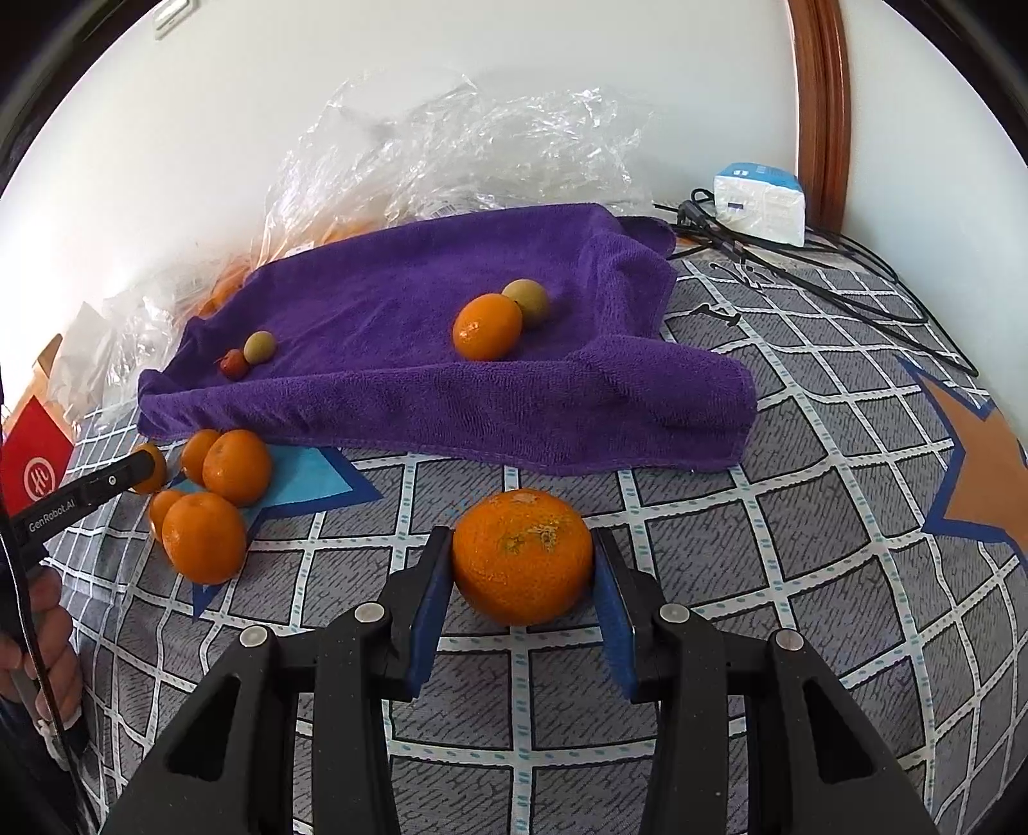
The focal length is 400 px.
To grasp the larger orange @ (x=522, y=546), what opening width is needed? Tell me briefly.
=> Around 3.8 cm, I'd say.
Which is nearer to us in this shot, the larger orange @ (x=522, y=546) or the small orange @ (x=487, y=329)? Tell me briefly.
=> The closer one is the larger orange.
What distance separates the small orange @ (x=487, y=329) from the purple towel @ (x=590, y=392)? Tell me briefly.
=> 6.9 cm
